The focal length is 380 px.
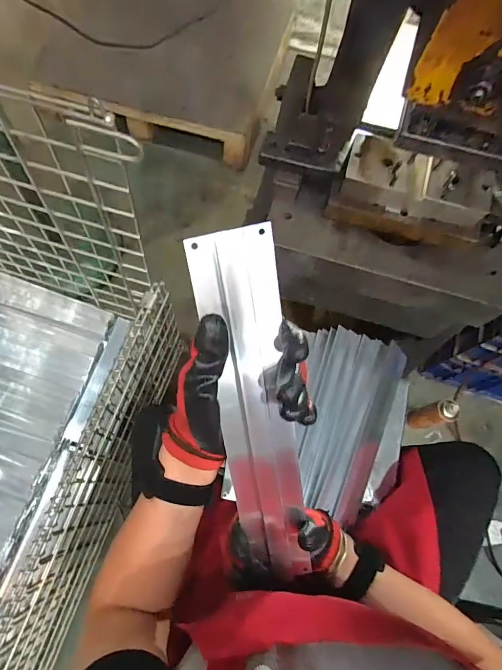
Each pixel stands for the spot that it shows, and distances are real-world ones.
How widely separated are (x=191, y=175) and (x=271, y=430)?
1.412 meters

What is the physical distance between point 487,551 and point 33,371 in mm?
1428

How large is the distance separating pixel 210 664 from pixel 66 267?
79.5 cm

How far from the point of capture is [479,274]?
63.9cm

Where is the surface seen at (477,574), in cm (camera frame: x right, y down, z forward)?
(66.6, 72.2, 110.8)

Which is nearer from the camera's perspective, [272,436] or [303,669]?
[303,669]

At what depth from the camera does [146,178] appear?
150.6 centimetres

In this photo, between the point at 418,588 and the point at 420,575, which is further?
the point at 420,575

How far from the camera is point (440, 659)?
23.5 cm

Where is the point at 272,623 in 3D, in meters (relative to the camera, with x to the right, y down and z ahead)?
(0.015, 0.205, 0.239)

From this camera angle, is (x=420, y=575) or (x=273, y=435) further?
(x=420, y=575)

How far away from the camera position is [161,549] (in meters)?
0.304

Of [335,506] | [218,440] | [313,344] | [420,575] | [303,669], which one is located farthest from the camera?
[313,344]

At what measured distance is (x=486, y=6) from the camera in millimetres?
366

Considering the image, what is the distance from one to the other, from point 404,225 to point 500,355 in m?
0.676

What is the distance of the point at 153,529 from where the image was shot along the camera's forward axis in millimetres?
305

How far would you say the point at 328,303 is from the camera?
688 mm

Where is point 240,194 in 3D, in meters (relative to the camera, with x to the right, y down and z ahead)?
(-0.058, -0.502, 1.544)

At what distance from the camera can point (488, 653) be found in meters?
0.344

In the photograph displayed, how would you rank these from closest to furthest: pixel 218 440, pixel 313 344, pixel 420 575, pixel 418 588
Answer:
pixel 218 440 → pixel 418 588 → pixel 420 575 → pixel 313 344

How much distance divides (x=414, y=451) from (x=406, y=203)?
1.232ft

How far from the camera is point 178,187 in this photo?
1.541 m

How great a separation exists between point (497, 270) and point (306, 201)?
297 mm
